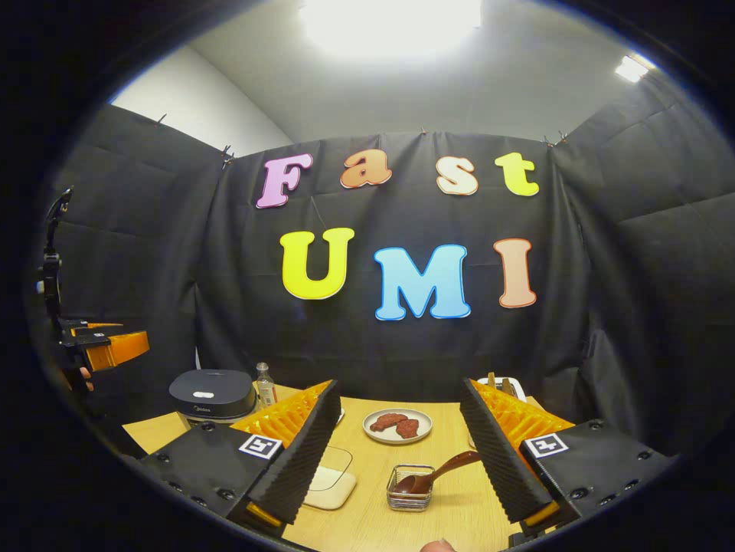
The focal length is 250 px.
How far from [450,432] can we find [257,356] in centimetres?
86.1

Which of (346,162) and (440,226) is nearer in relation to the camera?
(440,226)

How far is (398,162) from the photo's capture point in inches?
41.72

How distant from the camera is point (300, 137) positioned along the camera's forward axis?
2988 mm

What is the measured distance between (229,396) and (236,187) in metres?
1.237

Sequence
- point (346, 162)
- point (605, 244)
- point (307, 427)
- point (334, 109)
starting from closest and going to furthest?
point (307, 427) → point (605, 244) → point (346, 162) → point (334, 109)

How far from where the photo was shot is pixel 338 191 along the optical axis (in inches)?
42.30

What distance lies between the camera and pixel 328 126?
2683 millimetres

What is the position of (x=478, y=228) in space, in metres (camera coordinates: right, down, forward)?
(0.452, -0.229, 0.934)

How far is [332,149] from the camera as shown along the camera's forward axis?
3.764 feet

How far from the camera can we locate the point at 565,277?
788 millimetres

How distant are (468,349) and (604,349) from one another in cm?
56.9

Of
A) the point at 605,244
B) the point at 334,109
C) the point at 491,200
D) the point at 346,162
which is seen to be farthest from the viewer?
the point at 334,109

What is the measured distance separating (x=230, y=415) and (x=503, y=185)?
1.339 metres

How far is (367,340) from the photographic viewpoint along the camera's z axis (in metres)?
0.935

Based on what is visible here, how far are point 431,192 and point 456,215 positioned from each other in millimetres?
167

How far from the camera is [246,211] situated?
1.127 m

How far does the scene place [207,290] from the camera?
1.059 m

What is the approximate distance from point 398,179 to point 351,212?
0.274 meters

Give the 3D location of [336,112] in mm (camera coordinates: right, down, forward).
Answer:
(-466, -2248, 2373)

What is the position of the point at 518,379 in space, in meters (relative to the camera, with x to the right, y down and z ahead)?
(0.613, 0.494, 0.800)

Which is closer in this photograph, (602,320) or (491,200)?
(602,320)

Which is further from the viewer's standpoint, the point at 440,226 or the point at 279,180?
the point at 279,180
